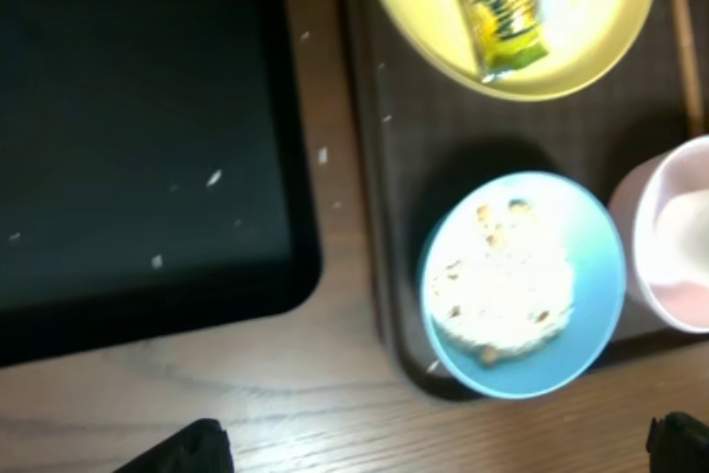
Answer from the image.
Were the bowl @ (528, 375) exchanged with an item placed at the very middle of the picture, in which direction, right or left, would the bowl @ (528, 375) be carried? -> Left.
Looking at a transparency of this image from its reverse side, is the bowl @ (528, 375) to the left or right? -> Left.
